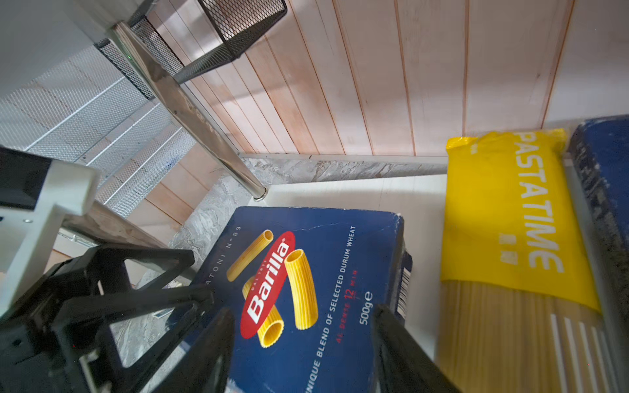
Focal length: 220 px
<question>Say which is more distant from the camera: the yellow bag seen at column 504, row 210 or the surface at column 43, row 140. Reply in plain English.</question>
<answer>The surface at column 43, row 140 is further away.</answer>
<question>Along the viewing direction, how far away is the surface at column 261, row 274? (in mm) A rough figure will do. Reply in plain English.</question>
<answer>Looks like 197 millimeters.</answer>
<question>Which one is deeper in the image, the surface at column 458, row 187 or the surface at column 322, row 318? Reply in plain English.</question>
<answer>That would be the surface at column 458, row 187.</answer>
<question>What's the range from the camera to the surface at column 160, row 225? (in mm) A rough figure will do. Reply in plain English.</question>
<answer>Around 636 millimeters.</answer>
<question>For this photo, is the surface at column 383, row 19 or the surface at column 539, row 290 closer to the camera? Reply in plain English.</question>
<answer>Pretty sure it's the surface at column 539, row 290.</answer>
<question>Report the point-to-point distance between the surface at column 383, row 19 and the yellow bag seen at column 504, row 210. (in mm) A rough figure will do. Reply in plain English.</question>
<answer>Around 244 millimeters, point to point.</answer>
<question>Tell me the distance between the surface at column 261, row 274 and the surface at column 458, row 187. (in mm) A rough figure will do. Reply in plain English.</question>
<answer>They're about 201 millimeters apart.</answer>
